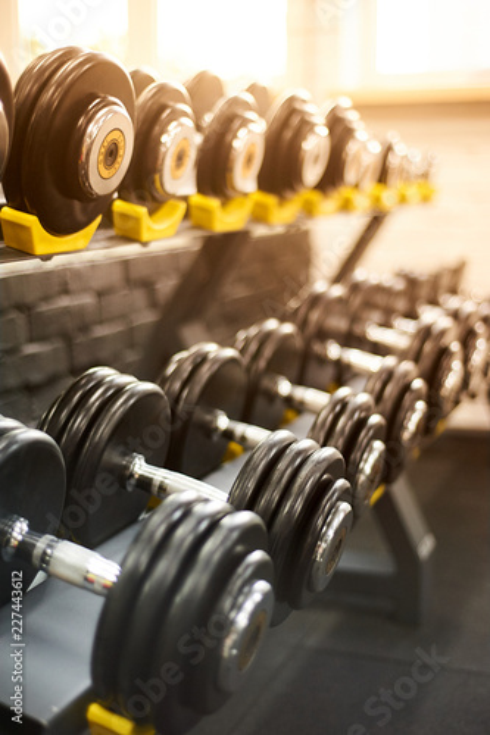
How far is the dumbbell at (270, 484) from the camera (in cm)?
76.5
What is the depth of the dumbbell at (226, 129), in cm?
93.8
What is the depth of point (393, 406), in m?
1.088
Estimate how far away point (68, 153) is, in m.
0.664
